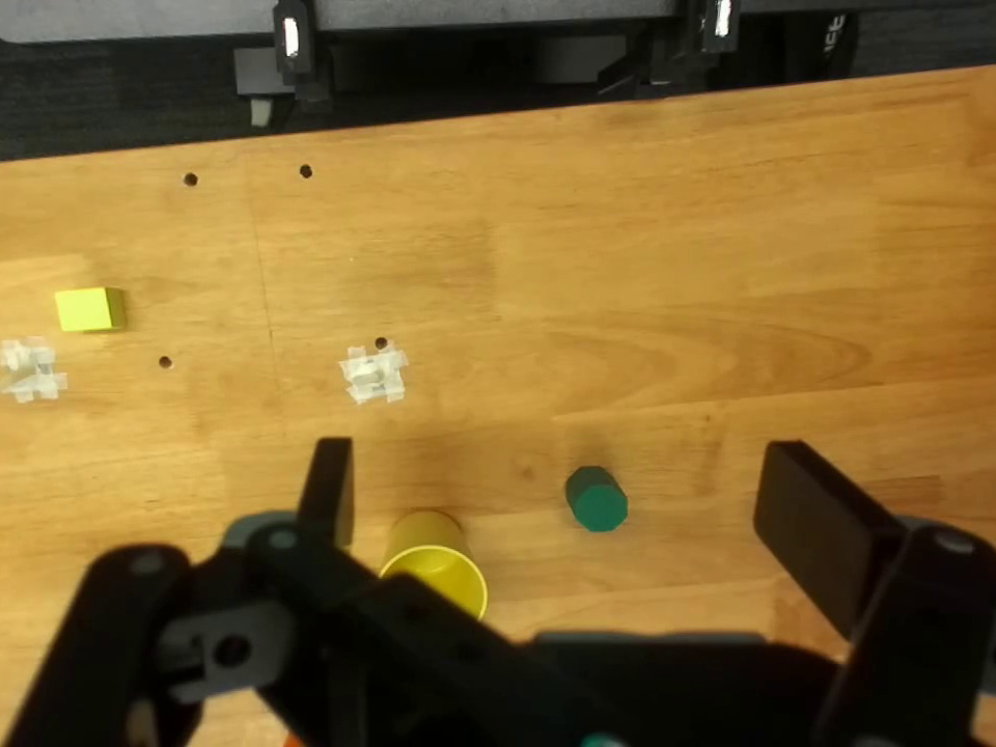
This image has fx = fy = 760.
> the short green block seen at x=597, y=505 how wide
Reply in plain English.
Side to side, the width of the short green block seen at x=597, y=505 is about 40 mm.
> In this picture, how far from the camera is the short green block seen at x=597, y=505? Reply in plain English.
The range from the camera to the short green block seen at x=597, y=505 is 549 mm.
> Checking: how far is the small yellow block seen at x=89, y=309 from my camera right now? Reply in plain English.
The small yellow block seen at x=89, y=309 has a depth from the camera of 520 mm.
